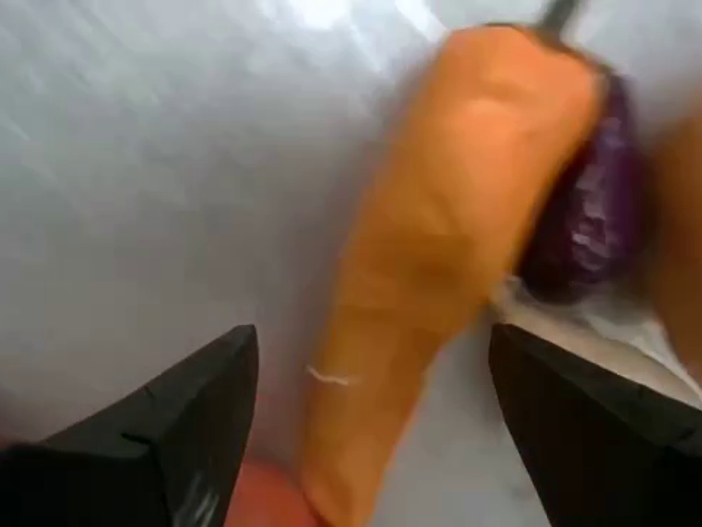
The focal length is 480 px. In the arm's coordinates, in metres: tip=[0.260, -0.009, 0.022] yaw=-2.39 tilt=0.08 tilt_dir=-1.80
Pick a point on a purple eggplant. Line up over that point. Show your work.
Purple eggplant: at (582, 248)
Going straight down, the gripper lands at: (371, 338)
Gap right in the picture ≈ 0.054 m
Gap up in the picture ≈ 0.020 m
Picture right, in the arm's axes = (cos(yaw), sin(yaw)) = (cos(-2.39), sin(-2.39)) = (-0.731, -0.683)
Picture up, in the arm's axes = (-sin(yaw), cos(yaw)) = (0.683, -0.731)
Move = gap right × picture right + gap up × picture up = 0.054 × (-0.731, -0.683) + 0.020 × (0.683, -0.731) = (-0.026, -0.052) m
Target = tip + move = (0.260, -0.009) + (-0.026, -0.052) = (0.234, -0.061) m
Distance to move = √((-0.026)² + (-0.052)²) = 0.058 m
Lined up before moving (within 0.02 m)? 0.058 ≥ 0.02, so no
